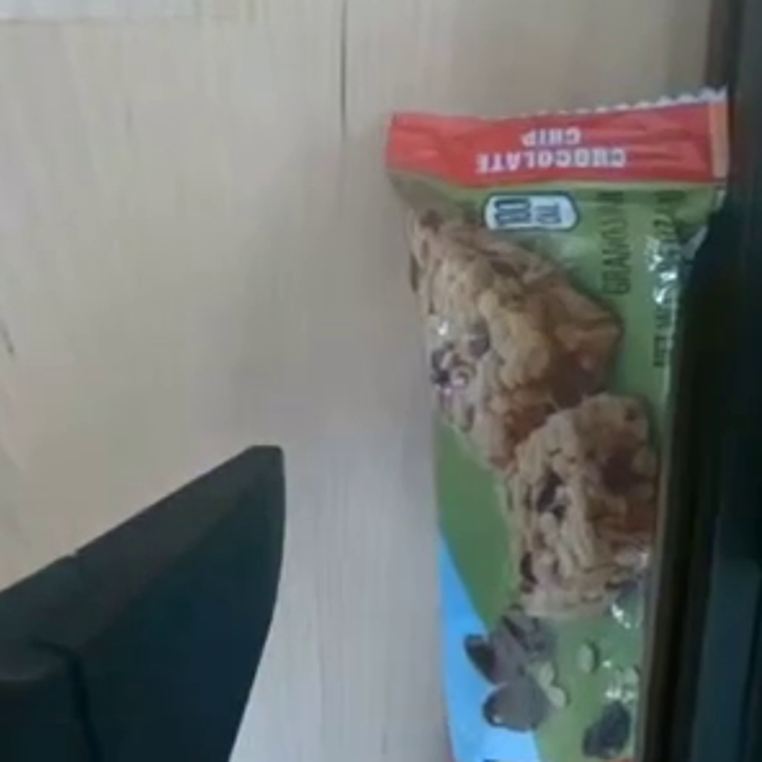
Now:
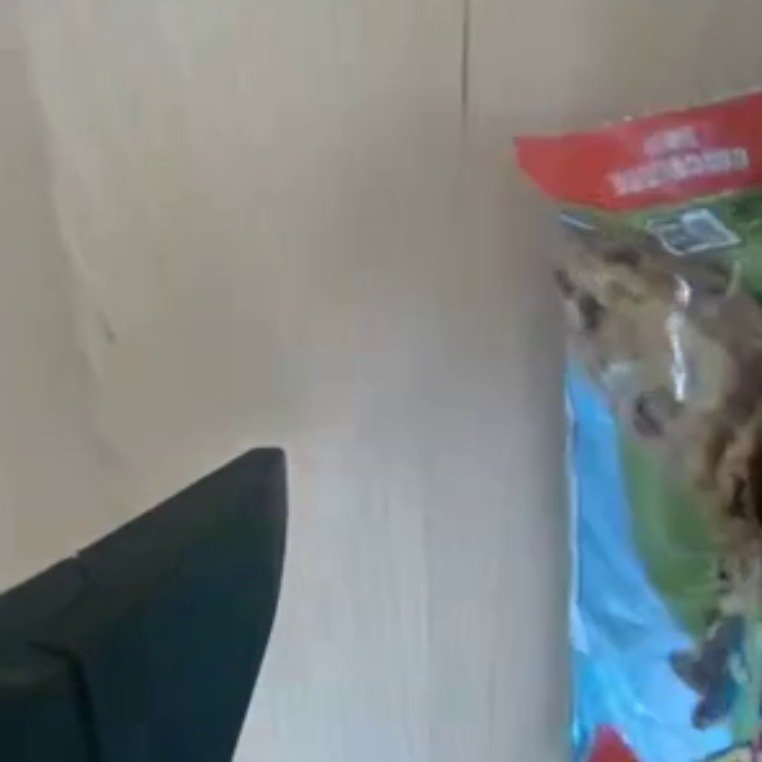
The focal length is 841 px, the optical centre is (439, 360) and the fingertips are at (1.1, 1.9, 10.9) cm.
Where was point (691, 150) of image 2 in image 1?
[567, 146]
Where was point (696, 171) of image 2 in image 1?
[566, 163]
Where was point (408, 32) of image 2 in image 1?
[288, 53]
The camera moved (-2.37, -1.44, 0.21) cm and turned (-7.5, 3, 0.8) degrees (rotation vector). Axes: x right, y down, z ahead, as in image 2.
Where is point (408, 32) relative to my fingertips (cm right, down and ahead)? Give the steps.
Match in image 1: (288, 53)
Lens distortion: small
Without the rotation = (288, 53) rotated by (7.5, -3, -0.8) degrees = (226, -81)
Disparity in x = 226 - 408 = -182 px
Pixels from centre = 226 - 439 = -213 px
Depth = (focal length * move right - pixels from centre * move ahead) / disparity = (841 * (-2.37) - (-213) * 0.21) / (-182) = (-1993.17 - (-44.73)) / (-182) = -1948.44 / (-182) = 10.7 cm
Right of the camera = (x - centre x) * depth / focal length = (408 - 439) * 10.7 / 841 = -0.4 cm
Down from the camera = (y - centre y) * depth / focal length = (32 - 360) * 10.7 / 841 = -4.2 cm
Offset = (right, down, depth) - fingertips = (-0.4, -4.2, 10.7) - (1.1, 1.9, 10.9) = (-1.5, -6.1, -0.2) cm
Between the fingers? no
